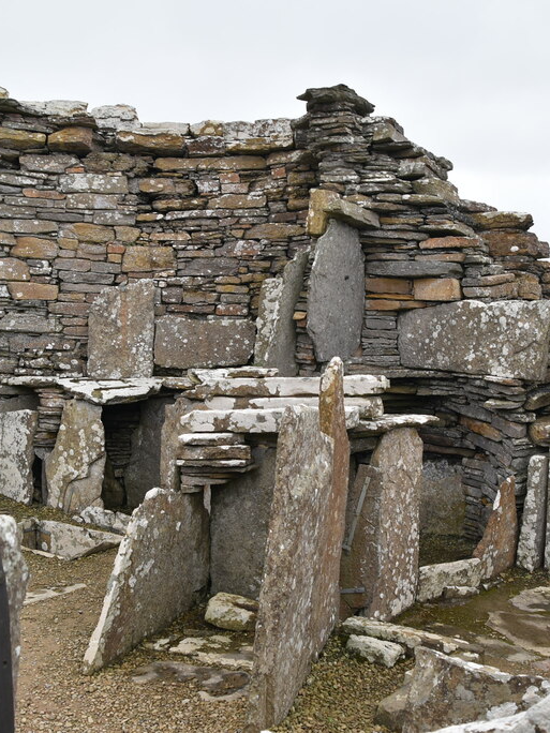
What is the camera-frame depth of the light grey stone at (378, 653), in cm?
466.8
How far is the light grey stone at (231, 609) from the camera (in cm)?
513.7
